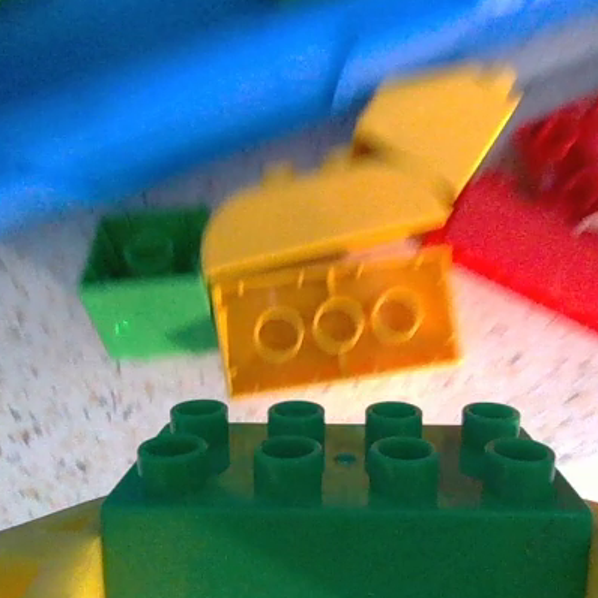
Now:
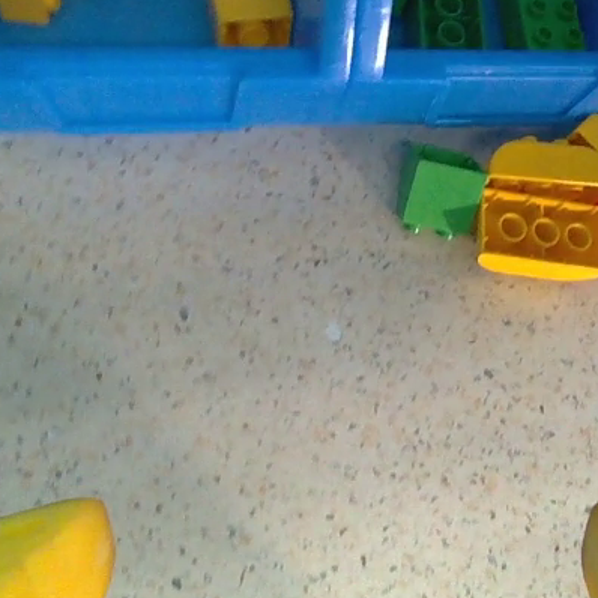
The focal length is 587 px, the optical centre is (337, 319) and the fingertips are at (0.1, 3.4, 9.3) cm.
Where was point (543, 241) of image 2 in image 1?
[335, 342]
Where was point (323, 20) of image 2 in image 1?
out of view
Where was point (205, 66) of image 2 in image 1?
out of view
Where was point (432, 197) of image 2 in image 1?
[133, 329]
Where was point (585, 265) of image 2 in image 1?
[413, 364]
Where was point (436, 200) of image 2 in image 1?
[144, 329]
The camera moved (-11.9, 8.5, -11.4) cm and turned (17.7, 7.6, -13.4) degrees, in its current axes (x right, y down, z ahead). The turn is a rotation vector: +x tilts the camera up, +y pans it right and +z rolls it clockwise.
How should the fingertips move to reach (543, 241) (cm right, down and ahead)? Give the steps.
In image 1: (335, 342)
Lens distortion: small
Corrected for the turn = (335, 342) rotated by (-17.7, -7.6, 13.4) degrees = (226, 521)
Disparity in x = 226 - 543 = -317 px
Pixels from centre = 226 - 337 = -111 px
Depth = (focal length * move right - pixels from centre * move ahead) / disparity = (587 * (-11.9) - (-111) * (-11.4)) / (-317) = (-6985.3 - 1265.4) / (-317) = -8250.7 / (-317) = 26.0 cm
Right of the camera = (x - centre x) * depth / focal length = (543 - 337) * 26.0 / 587 = 9.1 cm
Down from the camera = (y - centre y) * depth / focal length = (241 - 319) * 26.0 / 587 = -3.5 cm
Offset = (right, down, depth) - fingertips = (9.1, -3.5, 26.0) - (0.1, 3.4, 9.3) = (9.0, -6.9, 16.7) cm
Would the fingertips close on that exact spot? no
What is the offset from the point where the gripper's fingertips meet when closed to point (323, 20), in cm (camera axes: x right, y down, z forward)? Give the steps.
In image 1: out of view, so can't triangulate
Estimated depth ~ 20.4 cm
Right of the camera = (x - centre x) * depth / focal length = (323 - 337) * 20.4 / 587 = -0.5 cm
Down from the camera = (y - centre y) * depth / focal length = (20 - 319) * 20.4 / 587 = -10.4 cm
Offset = (right, down, depth) - fingertips = (-0.5, -10.4, 20.4) - (0.1, 3.4, 9.3) = (-0.6, -13.8, 11.1) cm
Would the fingertips close on that exact spot? no
